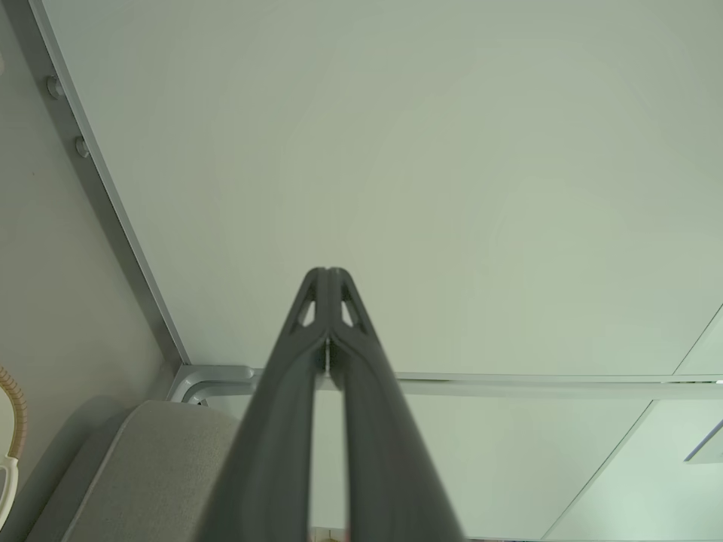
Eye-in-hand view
Need depth of pixel (x=446, y=390) from the camera. Measure in cm. Answer: 89.1
Estimate how far from the lens pixel (x=614, y=221) is. Measure in cm. Answer: 62.3
For this image, determine the depth of pixel (x=645, y=39). Measure in cm. Answer: 46.2
